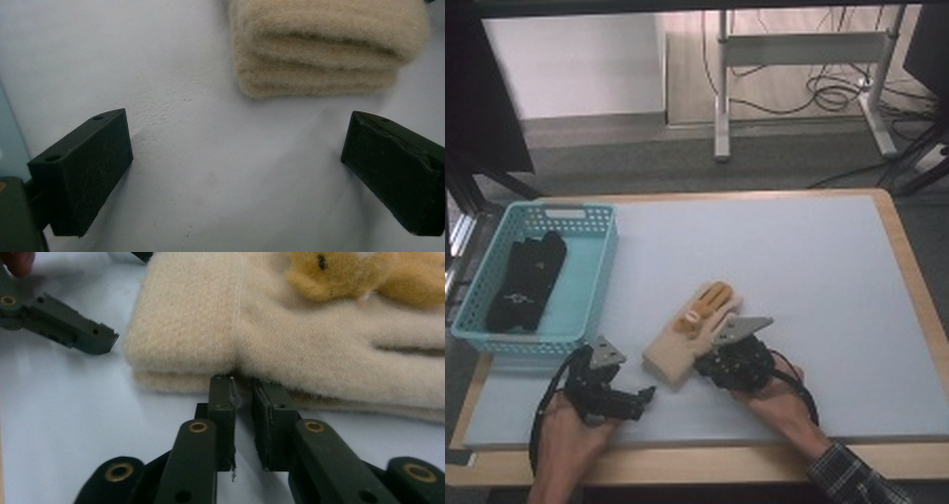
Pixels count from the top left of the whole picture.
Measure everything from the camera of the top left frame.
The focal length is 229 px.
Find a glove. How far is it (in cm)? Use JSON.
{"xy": [324, 47], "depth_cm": 8.6}
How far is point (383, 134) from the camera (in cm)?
6.9
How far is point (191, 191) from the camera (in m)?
0.092
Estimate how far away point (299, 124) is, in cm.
10.6
